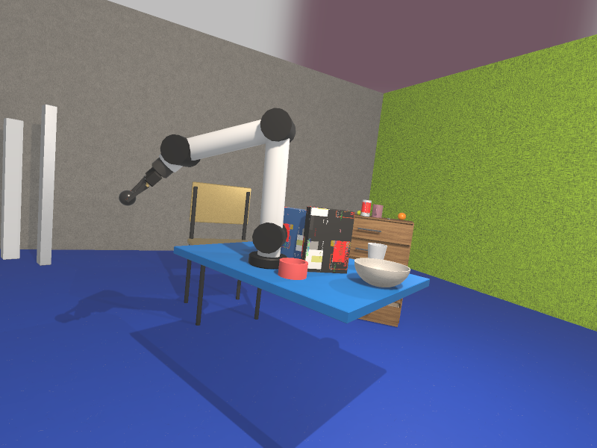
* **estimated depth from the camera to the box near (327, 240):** 113cm
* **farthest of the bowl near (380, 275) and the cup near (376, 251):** The cup
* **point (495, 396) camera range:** 158cm
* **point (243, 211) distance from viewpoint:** 242cm
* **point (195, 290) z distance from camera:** 257cm
